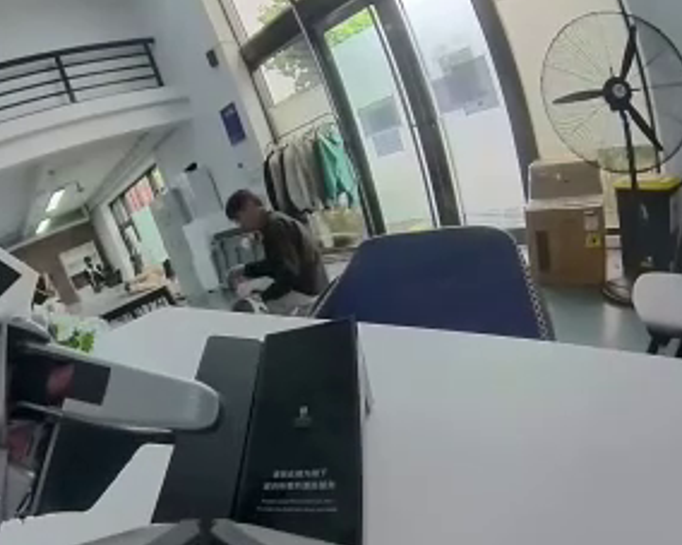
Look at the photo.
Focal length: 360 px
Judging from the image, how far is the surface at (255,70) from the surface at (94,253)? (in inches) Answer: 153.6 in.
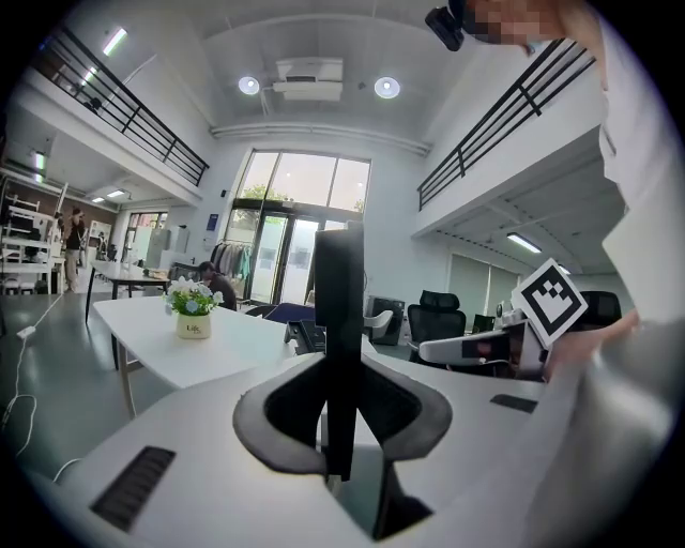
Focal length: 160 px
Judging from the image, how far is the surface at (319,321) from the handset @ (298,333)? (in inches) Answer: 18.6 in.
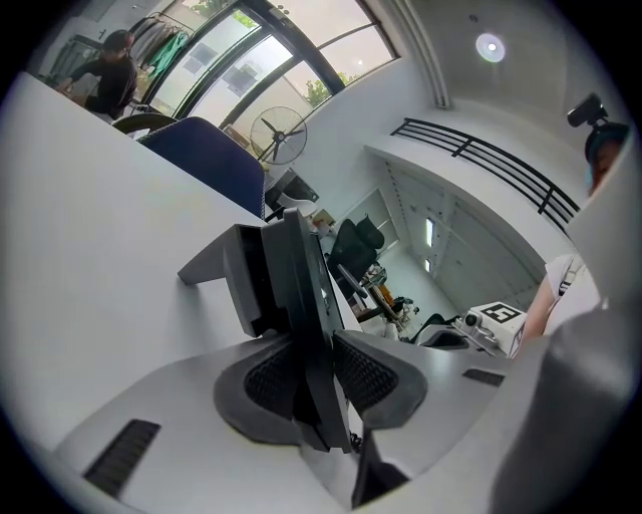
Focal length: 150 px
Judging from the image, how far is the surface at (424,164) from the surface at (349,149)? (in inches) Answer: 60.7 in.
